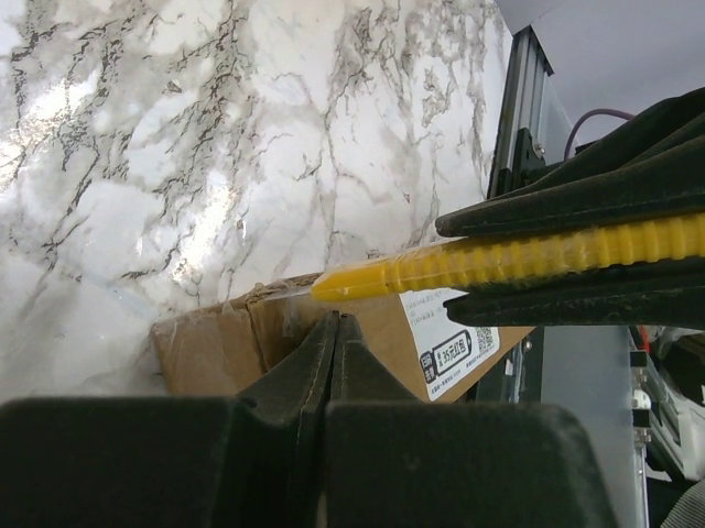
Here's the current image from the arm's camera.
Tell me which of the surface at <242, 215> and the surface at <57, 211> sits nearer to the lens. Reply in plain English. Closer: the surface at <57, 211>
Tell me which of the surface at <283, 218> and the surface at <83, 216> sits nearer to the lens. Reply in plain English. Closer: the surface at <83, 216>
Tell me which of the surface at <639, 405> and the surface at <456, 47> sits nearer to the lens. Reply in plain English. Closer: the surface at <456, 47>
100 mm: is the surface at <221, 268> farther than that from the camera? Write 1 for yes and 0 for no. 1
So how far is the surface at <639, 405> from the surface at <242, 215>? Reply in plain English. 808 mm or so.
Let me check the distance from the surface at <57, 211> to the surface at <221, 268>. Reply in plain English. The distance is about 69 mm.
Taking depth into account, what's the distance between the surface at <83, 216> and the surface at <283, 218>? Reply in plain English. Roughly 99 mm in a straight line.
